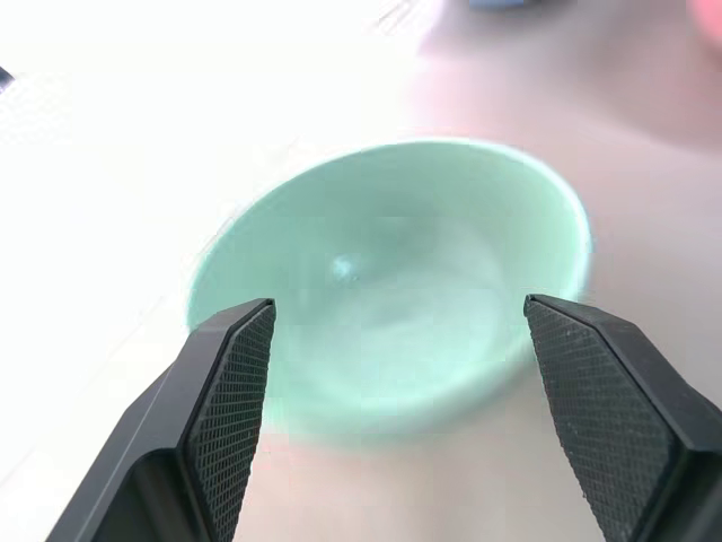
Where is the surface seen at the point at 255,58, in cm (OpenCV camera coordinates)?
(-9.2, -18.6, 38.0)

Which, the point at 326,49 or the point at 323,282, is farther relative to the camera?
the point at 326,49

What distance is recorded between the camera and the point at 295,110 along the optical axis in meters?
0.329

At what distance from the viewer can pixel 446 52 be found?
0.965ft

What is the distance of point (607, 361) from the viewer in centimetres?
6.9

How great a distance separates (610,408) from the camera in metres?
0.069

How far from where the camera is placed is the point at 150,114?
405mm

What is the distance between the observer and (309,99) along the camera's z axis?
329mm

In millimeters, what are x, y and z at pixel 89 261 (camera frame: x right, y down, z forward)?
(-206, -10, 333)

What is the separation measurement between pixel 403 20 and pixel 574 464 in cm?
33.6

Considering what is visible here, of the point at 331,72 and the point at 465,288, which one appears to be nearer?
the point at 465,288

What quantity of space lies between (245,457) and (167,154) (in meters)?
0.343

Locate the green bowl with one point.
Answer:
[395, 283]

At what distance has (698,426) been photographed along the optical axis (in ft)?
0.187

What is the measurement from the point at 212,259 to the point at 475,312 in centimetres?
10.6

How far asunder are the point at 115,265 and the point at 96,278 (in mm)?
17

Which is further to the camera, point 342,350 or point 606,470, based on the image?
point 342,350

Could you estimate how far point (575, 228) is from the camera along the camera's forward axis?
0.458 ft
